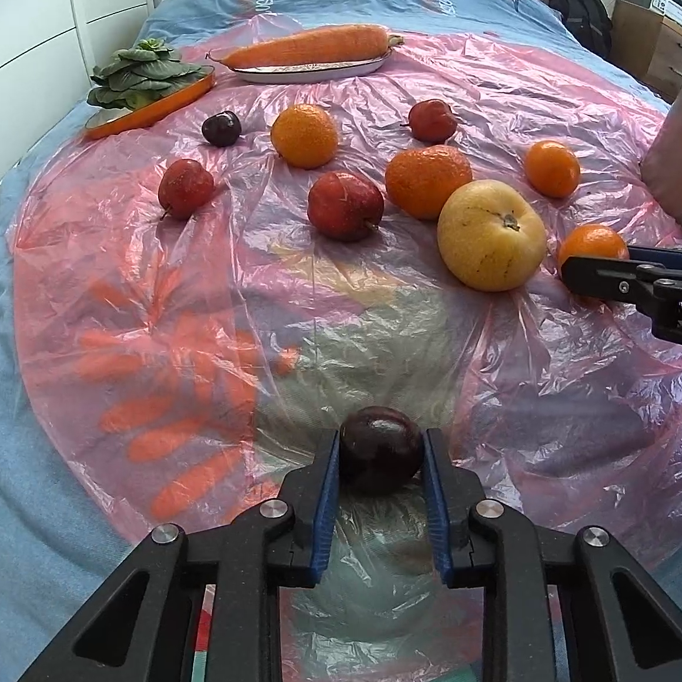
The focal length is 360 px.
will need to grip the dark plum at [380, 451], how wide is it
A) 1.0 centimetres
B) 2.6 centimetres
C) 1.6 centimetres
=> B
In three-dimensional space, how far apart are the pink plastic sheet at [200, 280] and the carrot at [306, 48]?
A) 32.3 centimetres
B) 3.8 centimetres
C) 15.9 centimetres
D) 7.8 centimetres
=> A
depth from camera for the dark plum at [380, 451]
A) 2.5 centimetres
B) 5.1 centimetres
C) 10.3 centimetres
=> C
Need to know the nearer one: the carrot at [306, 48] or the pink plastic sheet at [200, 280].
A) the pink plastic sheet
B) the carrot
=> A
